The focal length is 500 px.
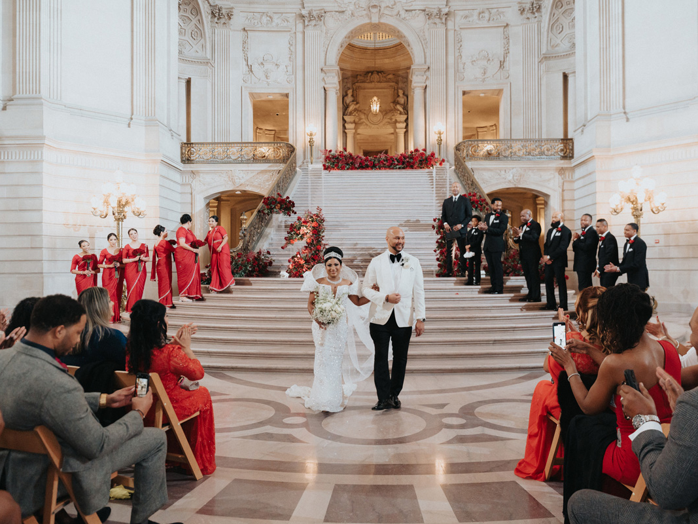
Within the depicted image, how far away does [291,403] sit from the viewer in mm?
5047

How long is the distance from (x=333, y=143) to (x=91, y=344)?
18.2 m

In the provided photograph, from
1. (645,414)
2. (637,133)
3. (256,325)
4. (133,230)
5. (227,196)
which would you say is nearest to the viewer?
(645,414)

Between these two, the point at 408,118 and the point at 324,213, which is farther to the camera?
the point at 408,118

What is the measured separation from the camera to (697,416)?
4.80 ft

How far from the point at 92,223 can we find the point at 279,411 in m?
9.88

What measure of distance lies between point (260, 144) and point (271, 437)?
15.0 metres

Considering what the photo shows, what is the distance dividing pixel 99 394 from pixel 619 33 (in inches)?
569

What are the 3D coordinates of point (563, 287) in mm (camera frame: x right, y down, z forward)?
(3467, 417, 7915)

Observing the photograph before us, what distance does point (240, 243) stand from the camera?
12.1 meters

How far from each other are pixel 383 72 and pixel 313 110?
267 inches

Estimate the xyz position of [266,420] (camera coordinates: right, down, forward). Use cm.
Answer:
(-74, 142, 447)

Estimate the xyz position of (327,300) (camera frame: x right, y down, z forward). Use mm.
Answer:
(-201, 360, 4680)

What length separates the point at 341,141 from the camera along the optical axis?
80.6ft

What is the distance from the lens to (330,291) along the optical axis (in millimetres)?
4738

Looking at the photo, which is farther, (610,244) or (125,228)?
(125,228)

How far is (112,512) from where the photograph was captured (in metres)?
2.81

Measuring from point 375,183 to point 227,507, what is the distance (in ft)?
46.0

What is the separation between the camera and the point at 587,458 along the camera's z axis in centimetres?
237

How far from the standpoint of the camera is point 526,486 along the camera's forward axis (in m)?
3.04

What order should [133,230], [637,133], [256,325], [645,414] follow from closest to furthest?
[645,414] → [256,325] → [133,230] → [637,133]

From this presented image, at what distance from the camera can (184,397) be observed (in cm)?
331

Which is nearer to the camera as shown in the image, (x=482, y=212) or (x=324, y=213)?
(x=482, y=212)
